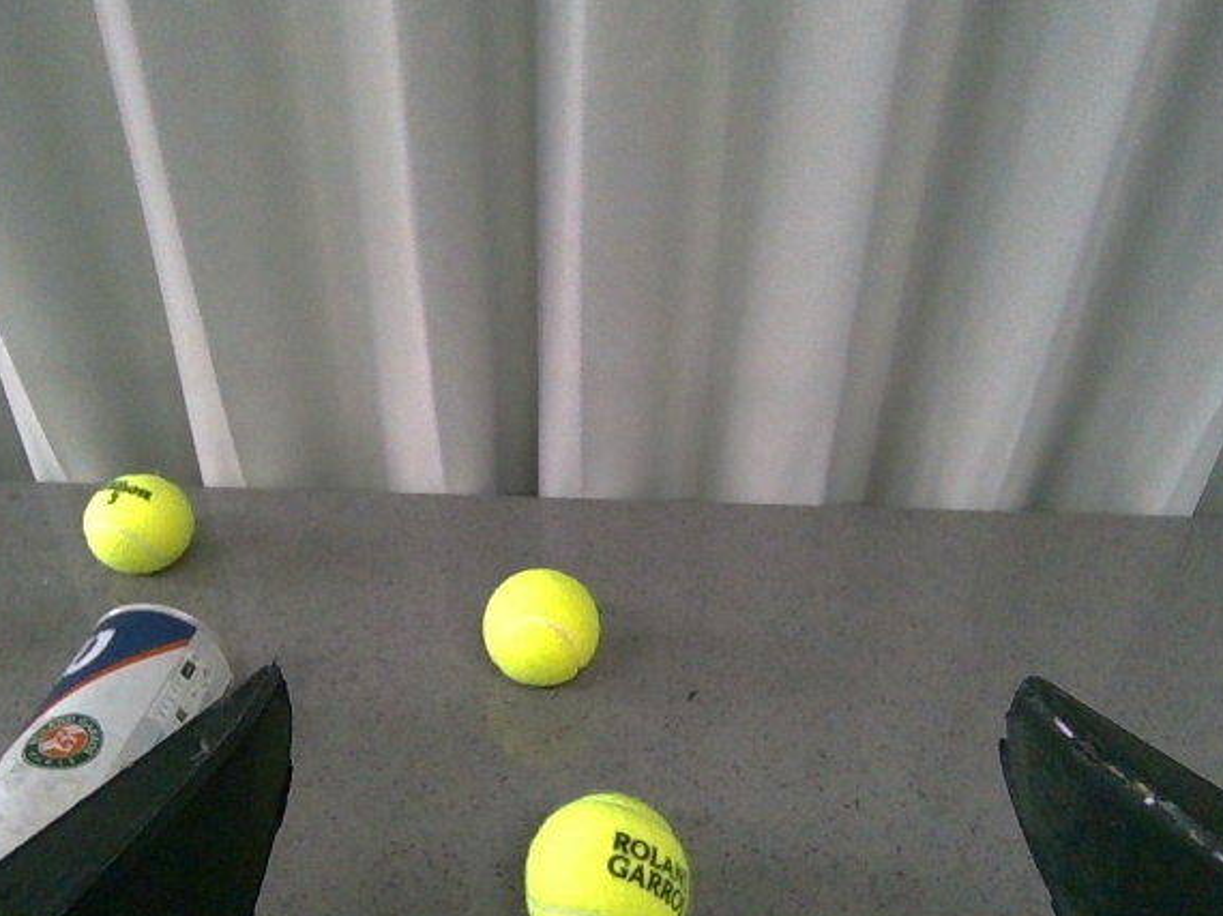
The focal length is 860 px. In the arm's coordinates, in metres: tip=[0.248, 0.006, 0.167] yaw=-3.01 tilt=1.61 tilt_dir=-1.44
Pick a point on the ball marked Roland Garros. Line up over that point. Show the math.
Ball marked Roland Garros: at (610, 882)
Spot straight below the gripper: below the image
Error right in the image ≈ 0.004 m
Error up in the image ≈ 0.147 m
Image right, in the arm's axes = (cos(yaw), sin(yaw)) = (cos(-3.01), sin(-3.01)) = (-0.991, -0.131)
Image up, in the arm's axes = (-sin(yaw), cos(yaw)) = (0.131, -0.991)
Move = error right · image right + error up · image up = 0.004 · (-0.991, -0.131) + 0.147 · (0.131, -0.991) = (0.015, -0.146) m
Goal = tip + move = (0.248, 0.006) + (0.015, -0.146) = (0.263, -0.140) m
Distance to move = √(0.015² + (-0.146)²) = 0.147 m
Lined up already (within 0.02 m)? 0.147 ≥ 0.02, so no
